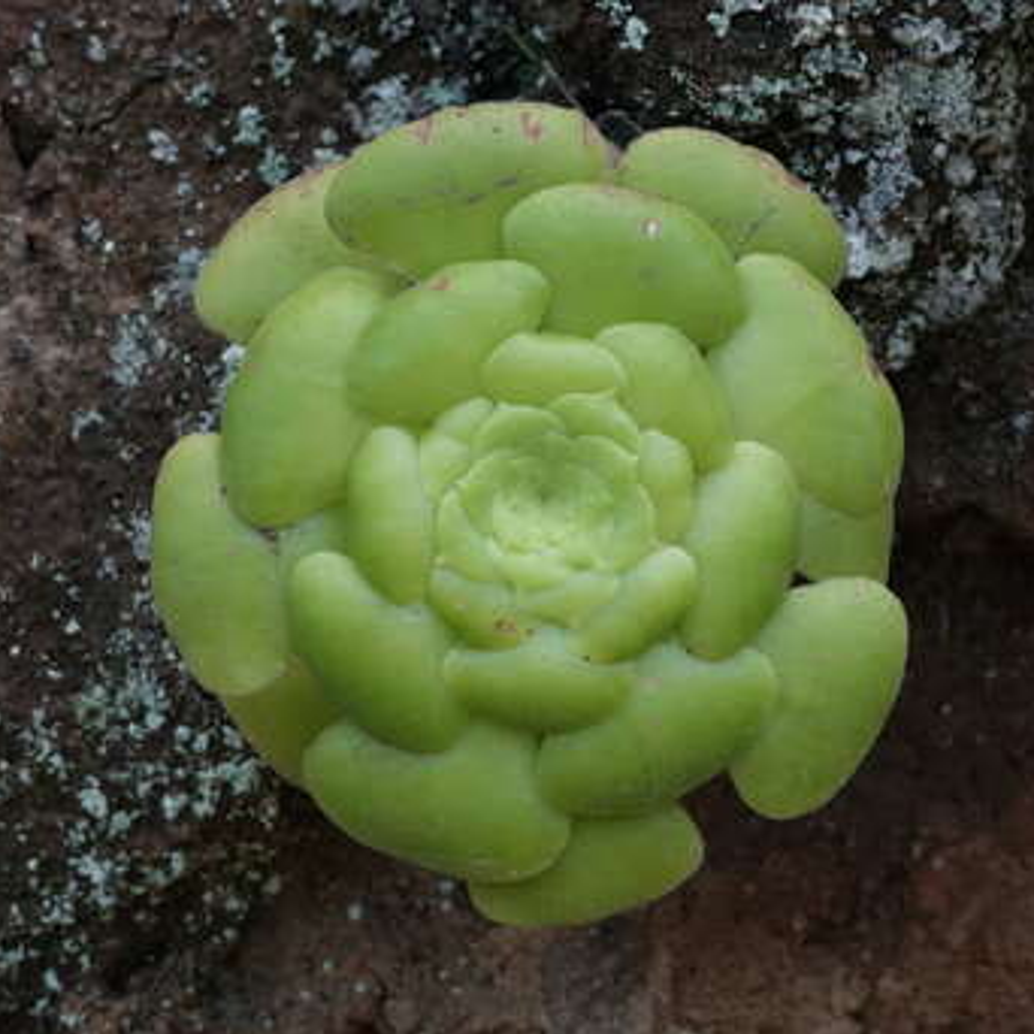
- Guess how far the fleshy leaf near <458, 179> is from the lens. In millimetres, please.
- It's 622 mm away.
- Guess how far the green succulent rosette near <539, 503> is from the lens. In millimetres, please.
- It's 613 mm away.
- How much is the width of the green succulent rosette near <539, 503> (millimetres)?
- 153 mm wide.
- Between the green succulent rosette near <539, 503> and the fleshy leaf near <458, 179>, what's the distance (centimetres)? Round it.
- 6 cm
